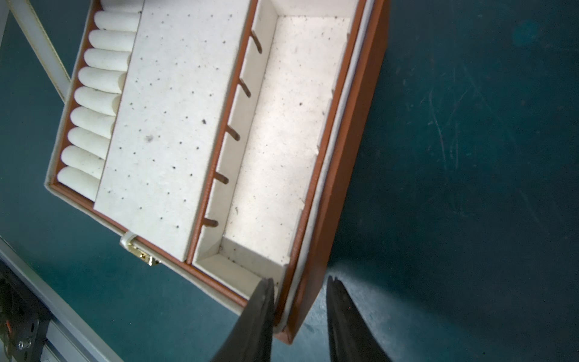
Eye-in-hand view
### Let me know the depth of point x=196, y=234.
11.2 centimetres.

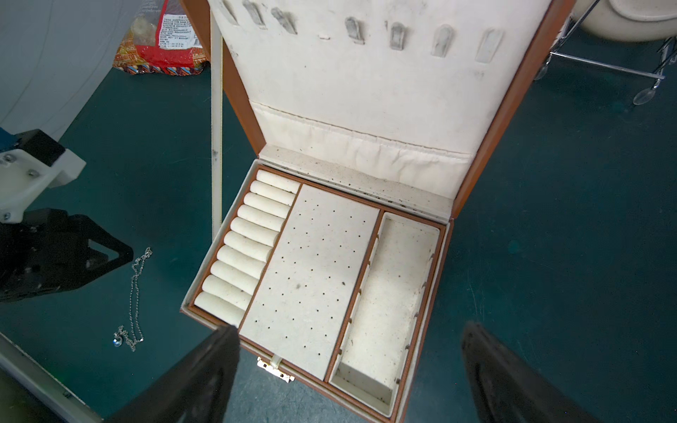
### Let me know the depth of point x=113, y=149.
41.1 centimetres.

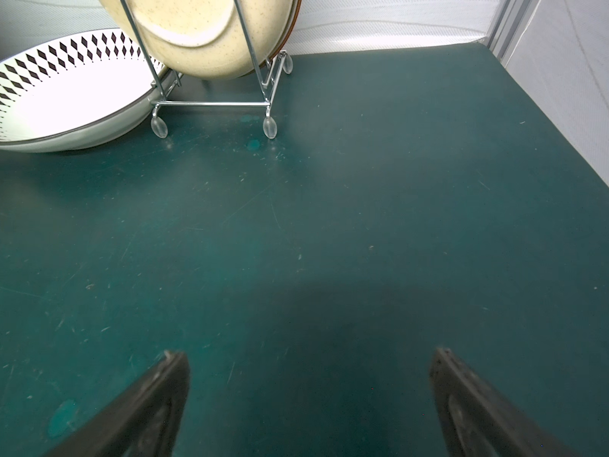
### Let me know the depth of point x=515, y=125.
27.1 centimetres.

